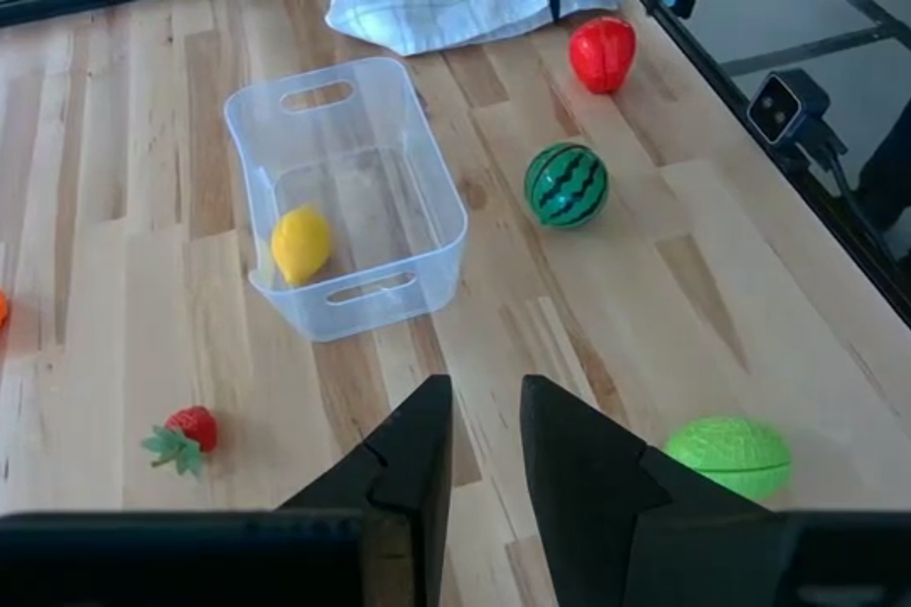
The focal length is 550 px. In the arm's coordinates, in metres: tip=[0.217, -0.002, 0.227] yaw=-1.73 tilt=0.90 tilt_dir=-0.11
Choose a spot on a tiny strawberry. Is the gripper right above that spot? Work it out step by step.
Tiny strawberry: pixel (184, 439)
Spot straight below the gripper: (491, 561)
Offset right in the image ≈ -0.184 m
Offset up in the image ≈ 0.065 m
Image right, in the arm's axes = (cos(yaw), sin(yaw)) = (cos(-1.73), sin(-1.73)) = (-0.159, -0.987)
Image up, in the arm's axes = (-sin(yaw), cos(yaw)) = (0.987, -0.159)
Move = offset right · image right + offset up · image up = -0.184 · (-0.159, -0.987) + 0.065 · (0.987, -0.159) = (0.093, 0.171) m
Goal = tip + move = (0.217, -0.002) + (0.093, 0.171) = (0.310, 0.169) m
Length of the move = √(0.093² + 0.171²) = 0.195 m
Lined up (within 0.02 m)? 0.195 ≥ 0.02, so no
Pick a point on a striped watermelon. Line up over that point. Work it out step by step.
Striped watermelon: pixel (567, 171)
Spot straight below the gripper: (491, 561)
Offset right in the image ≈ 0.064 m
Offset up in the image ≈ 0.251 m
Image right, in the arm's axes = (cos(yaw), sin(yaw)) = (cos(-1.73), sin(-1.73)) = (-0.159, -0.987)
Image up, in the arm's axes = (-sin(yaw), cos(yaw)) = (0.987, -0.159)
Move = offset right · image right + offset up · image up = 0.064 · (-0.159, -0.987) + 0.251 · (0.987, -0.159) = (0.238, -0.103) m
Goal = tip + move = (0.217, -0.002) + (0.238, -0.103) = (0.455, -0.105) m
Length of the move = √(0.238² + (-0.103)²) = 0.259 m
Lined up before the move (within 0.02 m)? 0.259 ≥ 0.02, so no
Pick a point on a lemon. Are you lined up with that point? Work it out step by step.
Lemon: pixel (297, 241)
Spot straight below the gripper: (491, 561)
Offset right in the image ≈ -0.131 m
Offset up in the image ≈ 0.205 m
Image right, in the arm's axes = (cos(yaw), sin(yaw)) = (cos(-1.73), sin(-1.73)) = (-0.159, -0.987)
Image up, in the arm's axes = (-sin(yaw), cos(yaw)) = (0.987, -0.159)
Move = offset right · image right + offset up · image up = -0.131 · (-0.159, -0.987) + 0.205 · (0.987, -0.159) = (0.223, 0.097) m
Goal = tip + move = (0.217, -0.002) + (0.223, 0.097) = (0.440, 0.095) m
Length of the move = √(0.223² + 0.097²) = 0.243 m
Lined up (within 0.02 m)? 0.243 ≥ 0.02, so no
